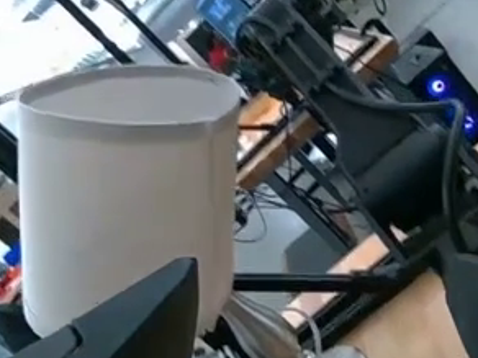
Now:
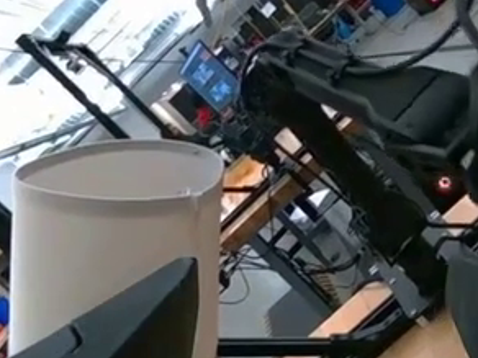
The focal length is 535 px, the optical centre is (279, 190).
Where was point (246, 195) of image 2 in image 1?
[264, 133]
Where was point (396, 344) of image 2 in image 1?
[416, 282]
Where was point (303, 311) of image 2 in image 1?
[321, 249]
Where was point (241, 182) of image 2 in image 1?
[259, 120]
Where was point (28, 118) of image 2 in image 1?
[44, 55]
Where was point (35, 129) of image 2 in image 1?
[51, 68]
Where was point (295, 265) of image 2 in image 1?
[313, 204]
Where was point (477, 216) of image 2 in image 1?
out of view
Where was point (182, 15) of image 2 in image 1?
out of view
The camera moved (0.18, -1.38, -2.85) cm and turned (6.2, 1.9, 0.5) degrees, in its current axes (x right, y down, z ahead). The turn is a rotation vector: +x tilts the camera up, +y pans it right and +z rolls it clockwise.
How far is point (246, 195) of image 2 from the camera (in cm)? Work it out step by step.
In image 1: (264, 133)
Lens distortion: small
With the camera's turn undone = (264, 133) rotated by (-6.2, -1.9, -0.5) degrees = (246, 191)
Disparity in y = 191 - 195 = -4 px, too small to triangulate
Estimated depth ≈ 223.1 cm
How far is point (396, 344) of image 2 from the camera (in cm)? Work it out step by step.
In image 1: (416, 282)
Lens distortion: small
With the camera's turn undone = (416, 282) rotated by (-6.2, -1.9, -0.5) degrees = (401, 341)
Disparity in x = 401 - 396 = 5 px, too small to triangulate
Estimated depth ≈ 75.6 cm
